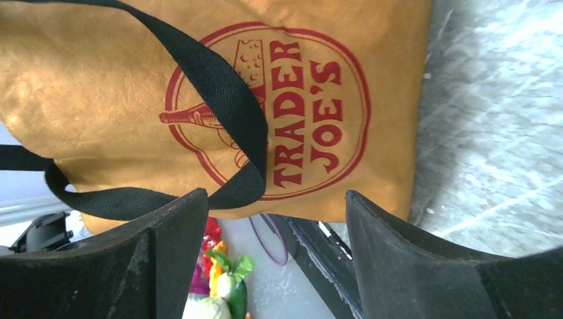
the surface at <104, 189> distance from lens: 25 cm
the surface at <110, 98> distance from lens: 21 cm
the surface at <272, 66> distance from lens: 21 cm
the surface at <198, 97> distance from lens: 21 cm
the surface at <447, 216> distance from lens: 30 cm
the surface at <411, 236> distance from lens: 9 cm
